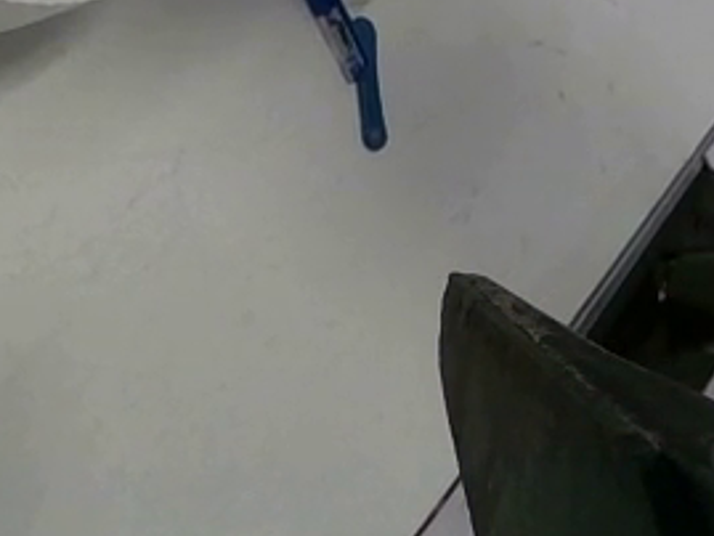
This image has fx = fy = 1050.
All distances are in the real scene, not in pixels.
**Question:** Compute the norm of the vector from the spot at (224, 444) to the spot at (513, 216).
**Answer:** 8.9 inches

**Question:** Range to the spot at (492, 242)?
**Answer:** 22.5 inches

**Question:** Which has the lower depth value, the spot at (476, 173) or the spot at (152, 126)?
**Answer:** The spot at (152, 126)

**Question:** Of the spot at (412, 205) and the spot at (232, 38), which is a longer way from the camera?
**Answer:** The spot at (412, 205)

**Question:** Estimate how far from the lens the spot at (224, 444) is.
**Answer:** 17.3 inches

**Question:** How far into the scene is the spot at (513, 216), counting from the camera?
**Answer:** 23.1 inches

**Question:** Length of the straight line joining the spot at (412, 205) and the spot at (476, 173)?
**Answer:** 2.2 inches

